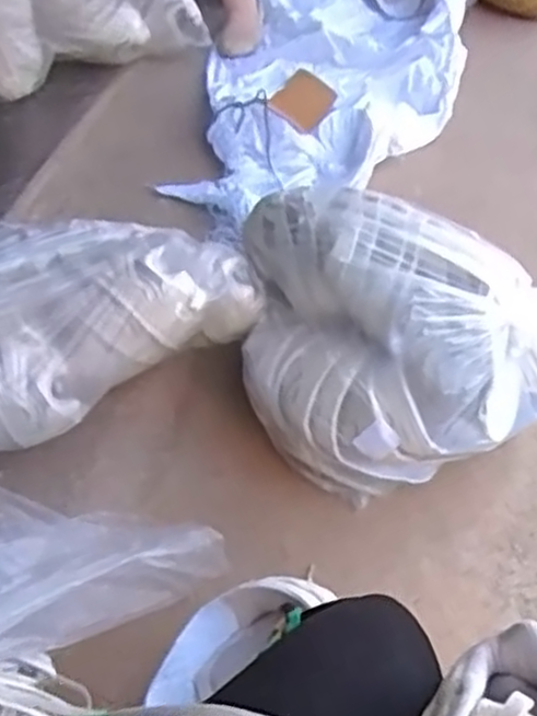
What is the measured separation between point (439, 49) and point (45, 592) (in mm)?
1365

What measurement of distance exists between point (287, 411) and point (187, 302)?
0.170m

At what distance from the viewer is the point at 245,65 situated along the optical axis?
1.731 meters

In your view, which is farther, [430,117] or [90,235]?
[430,117]

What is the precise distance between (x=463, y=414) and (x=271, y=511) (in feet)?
0.888

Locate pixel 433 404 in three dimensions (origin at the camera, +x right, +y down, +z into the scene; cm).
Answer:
(17.8, 5.1, 84.7)

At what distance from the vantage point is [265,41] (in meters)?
1.751

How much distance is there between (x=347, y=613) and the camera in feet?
1.441

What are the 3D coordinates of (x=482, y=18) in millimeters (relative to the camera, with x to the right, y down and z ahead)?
(538, -846, 2035)

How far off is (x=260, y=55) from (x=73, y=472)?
108.9 cm

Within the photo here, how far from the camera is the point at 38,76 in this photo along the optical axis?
168.2 cm

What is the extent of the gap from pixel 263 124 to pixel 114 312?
2.242ft

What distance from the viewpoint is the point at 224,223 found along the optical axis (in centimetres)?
131.2

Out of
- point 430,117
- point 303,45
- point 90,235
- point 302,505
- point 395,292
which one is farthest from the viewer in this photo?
point 303,45

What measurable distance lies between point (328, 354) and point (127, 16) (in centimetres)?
110.0

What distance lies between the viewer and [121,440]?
1.049m

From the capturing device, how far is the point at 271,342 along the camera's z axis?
96.7 cm

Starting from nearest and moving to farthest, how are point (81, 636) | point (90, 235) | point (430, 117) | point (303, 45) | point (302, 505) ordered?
1. point (81, 636)
2. point (302, 505)
3. point (90, 235)
4. point (430, 117)
5. point (303, 45)

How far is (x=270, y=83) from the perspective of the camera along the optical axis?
1702 millimetres

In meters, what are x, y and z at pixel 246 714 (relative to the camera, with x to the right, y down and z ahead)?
(-0.011, 0.179, 0.388)

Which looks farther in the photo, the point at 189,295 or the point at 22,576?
the point at 189,295

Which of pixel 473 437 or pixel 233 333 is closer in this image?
pixel 473 437

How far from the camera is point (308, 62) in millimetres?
1713
